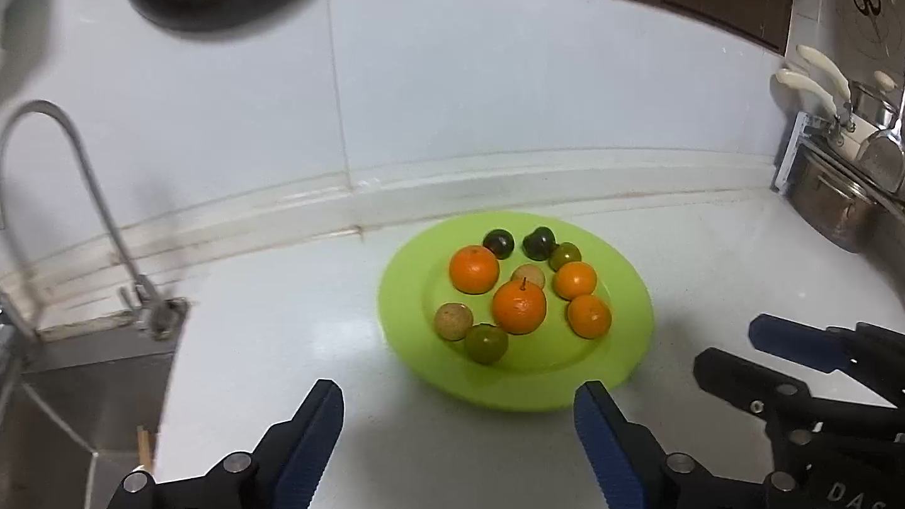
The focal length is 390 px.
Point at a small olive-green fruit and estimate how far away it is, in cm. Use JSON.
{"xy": [487, 343], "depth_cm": 25.4}
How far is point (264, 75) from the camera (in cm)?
28.0
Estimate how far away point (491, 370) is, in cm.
25.5
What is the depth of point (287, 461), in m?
0.074
